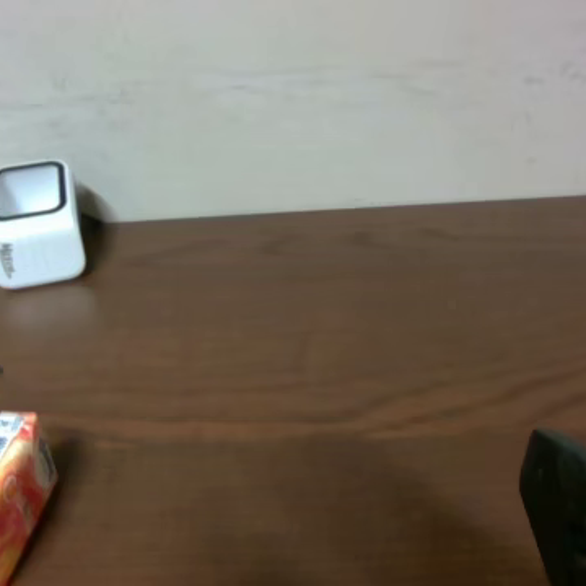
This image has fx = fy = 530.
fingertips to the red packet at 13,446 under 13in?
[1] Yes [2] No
[1] Yes
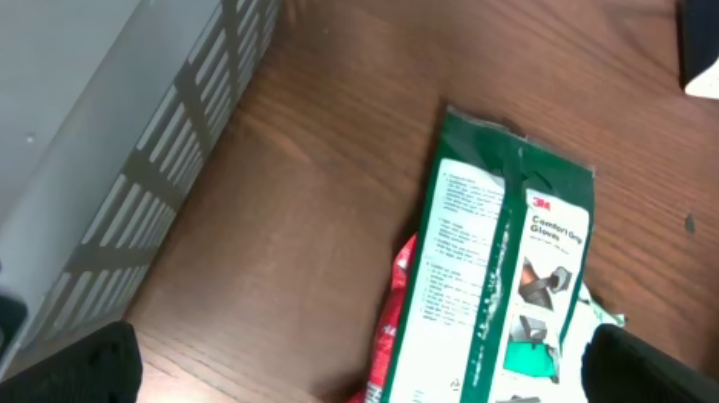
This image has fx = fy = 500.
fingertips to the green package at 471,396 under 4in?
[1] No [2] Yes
[1] No
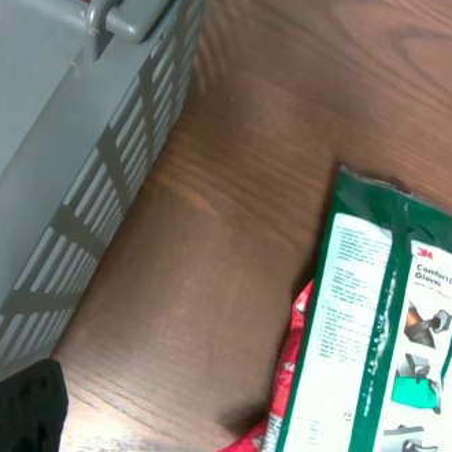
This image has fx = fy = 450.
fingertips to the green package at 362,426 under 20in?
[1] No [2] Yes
[2] Yes
